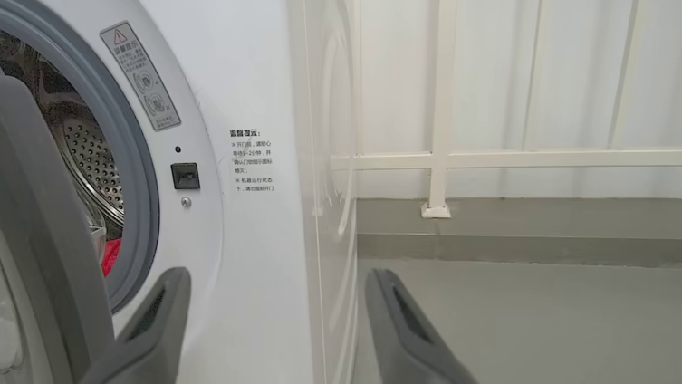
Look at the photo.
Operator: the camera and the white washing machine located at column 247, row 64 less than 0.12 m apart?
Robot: No.
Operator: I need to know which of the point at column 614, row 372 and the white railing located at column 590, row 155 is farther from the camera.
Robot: The white railing located at column 590, row 155.
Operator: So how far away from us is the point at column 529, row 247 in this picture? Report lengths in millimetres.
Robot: About 1176 mm.
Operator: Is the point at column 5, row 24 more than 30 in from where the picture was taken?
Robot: No.
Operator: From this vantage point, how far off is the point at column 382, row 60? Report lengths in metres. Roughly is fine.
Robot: About 1.35 m.
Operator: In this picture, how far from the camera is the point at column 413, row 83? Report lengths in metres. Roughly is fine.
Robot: About 1.36 m.
